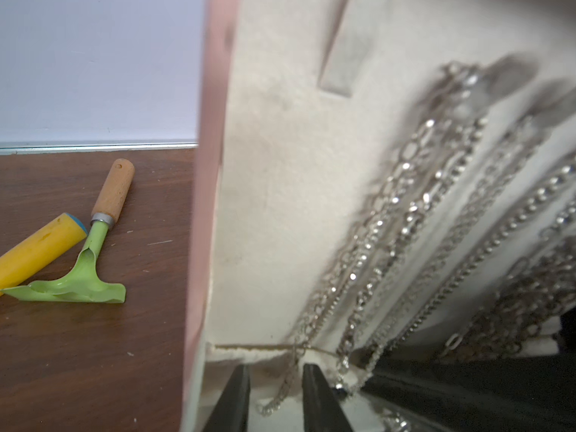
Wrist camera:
how far left-right is the wooden handle at <109, 202> relative to the hand
left 16.9 cm

Would a 34 cm advance of the TCP along its approach vector fall short of the wooden handle at <109, 202>? Answer yes or no.
no

